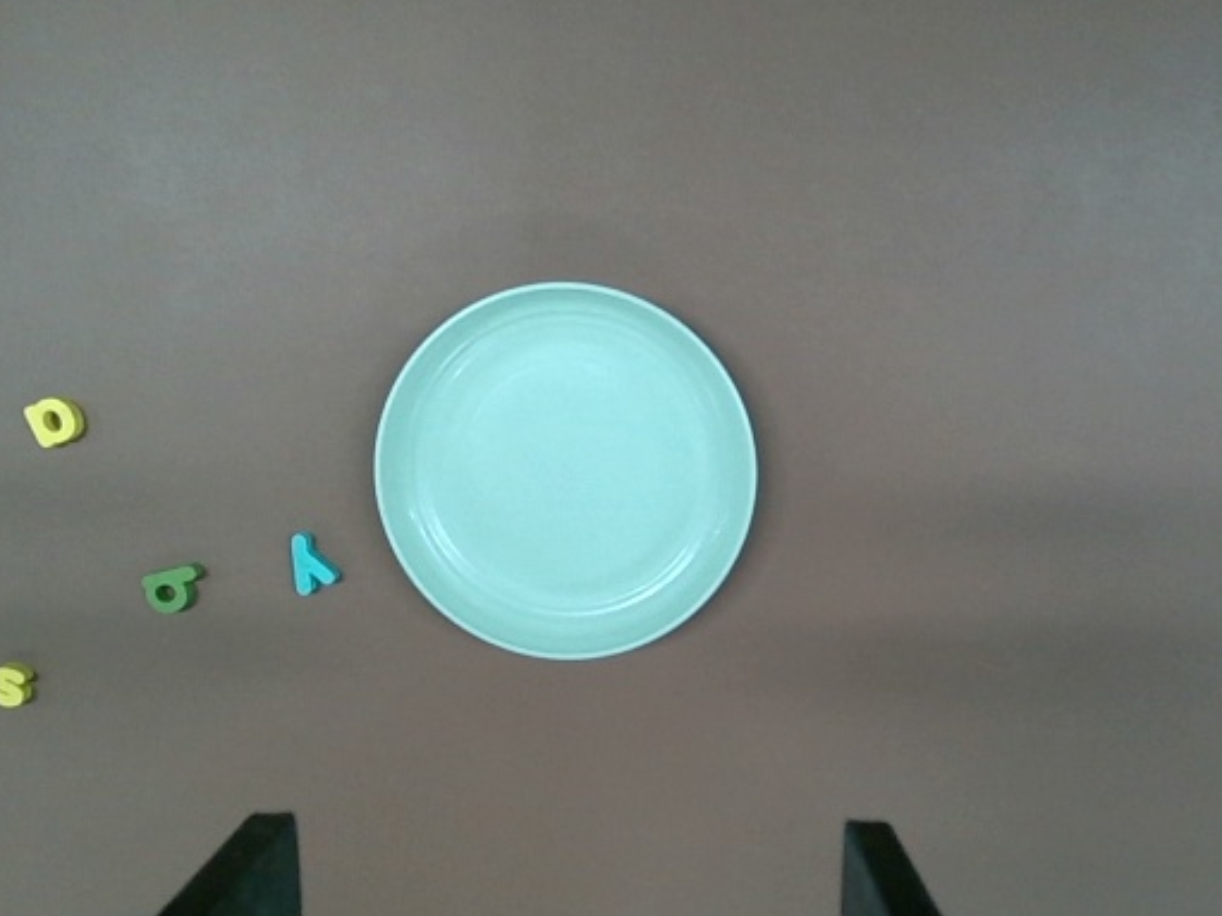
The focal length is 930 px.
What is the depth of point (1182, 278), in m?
0.474
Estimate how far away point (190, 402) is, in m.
0.505
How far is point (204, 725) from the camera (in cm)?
54.6
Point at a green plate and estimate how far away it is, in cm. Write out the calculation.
Location: (567, 450)
Edge pixels: (431, 336), (699, 605)
Size in the image = √((699 - 431)² + (605 - 336)²) = 380 px
Real size ≈ 19.8 cm
Depth = focal length · real size / size in the image = 930 · 19.8 / 380 = 48.5 cm
